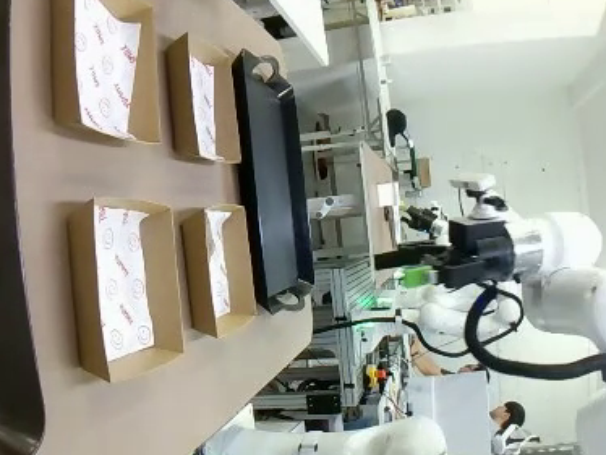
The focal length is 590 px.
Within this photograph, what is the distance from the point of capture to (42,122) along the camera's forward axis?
41.3cm

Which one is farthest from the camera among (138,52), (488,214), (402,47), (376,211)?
(402,47)

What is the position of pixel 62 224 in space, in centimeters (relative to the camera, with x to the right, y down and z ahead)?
(-18.5, -0.5, 42.7)

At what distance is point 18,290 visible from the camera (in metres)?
0.335

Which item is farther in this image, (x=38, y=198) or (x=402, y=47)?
(x=402, y=47)

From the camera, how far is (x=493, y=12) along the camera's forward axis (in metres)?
4.176

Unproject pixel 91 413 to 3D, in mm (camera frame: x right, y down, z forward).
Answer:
(-168, 146, 428)

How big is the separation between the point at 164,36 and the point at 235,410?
1.517ft

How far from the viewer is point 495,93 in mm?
4537

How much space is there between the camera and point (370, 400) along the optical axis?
2.631m

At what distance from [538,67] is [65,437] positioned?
4.627 metres

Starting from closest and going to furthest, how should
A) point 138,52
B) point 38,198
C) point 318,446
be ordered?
point 38,198 → point 138,52 → point 318,446

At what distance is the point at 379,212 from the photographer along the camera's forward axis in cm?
255.7

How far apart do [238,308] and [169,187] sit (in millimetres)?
220

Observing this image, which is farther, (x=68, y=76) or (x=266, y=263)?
(x=266, y=263)

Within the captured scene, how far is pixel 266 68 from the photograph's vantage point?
1.000 m

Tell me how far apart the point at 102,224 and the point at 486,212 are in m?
0.506

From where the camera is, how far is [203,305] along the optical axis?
631 mm

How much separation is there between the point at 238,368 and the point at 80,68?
17.35 inches

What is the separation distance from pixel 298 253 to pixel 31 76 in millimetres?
705

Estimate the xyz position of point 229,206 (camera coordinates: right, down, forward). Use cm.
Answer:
(-9.0, -2.6, 71.7)

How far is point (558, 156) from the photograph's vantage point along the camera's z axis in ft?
14.571
